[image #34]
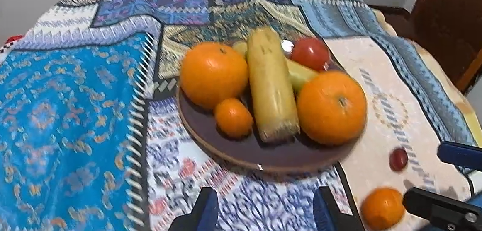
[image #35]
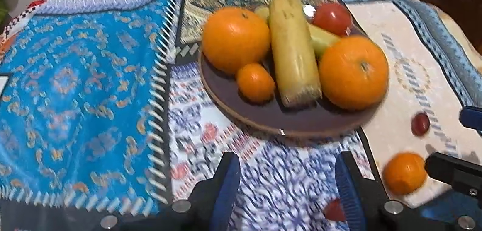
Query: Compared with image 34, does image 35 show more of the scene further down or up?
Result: down
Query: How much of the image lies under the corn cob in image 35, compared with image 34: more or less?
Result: more
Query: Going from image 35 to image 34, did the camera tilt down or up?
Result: up
